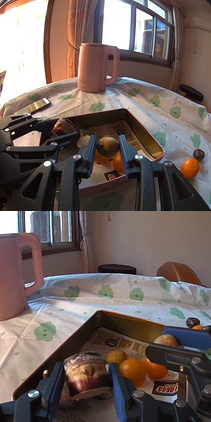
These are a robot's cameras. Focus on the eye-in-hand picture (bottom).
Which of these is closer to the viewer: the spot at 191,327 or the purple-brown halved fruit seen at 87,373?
The purple-brown halved fruit seen at 87,373 is nearer the lens.
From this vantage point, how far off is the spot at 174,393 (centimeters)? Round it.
Approximately 15 cm.
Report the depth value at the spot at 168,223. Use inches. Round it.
The depth is 75 in.
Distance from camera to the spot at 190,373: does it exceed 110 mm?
no
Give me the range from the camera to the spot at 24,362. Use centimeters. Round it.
About 18 cm from the camera.
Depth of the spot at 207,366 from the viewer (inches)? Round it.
Its depth is about 3 in.
